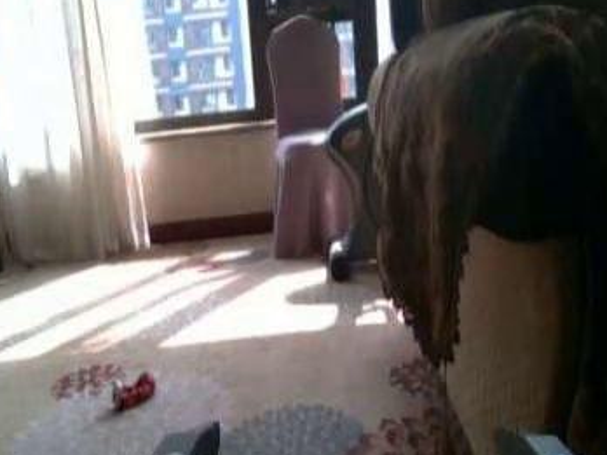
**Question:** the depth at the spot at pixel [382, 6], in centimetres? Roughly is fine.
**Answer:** about 336 centimetres

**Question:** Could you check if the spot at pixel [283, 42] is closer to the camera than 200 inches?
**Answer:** yes

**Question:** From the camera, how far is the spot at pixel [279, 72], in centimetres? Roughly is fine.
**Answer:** about 319 centimetres

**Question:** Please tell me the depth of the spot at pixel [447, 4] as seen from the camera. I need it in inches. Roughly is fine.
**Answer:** about 48 inches

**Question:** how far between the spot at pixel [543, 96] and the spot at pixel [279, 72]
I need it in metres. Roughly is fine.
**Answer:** about 2.65 metres

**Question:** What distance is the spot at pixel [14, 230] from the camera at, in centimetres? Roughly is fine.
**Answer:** about 330 centimetres

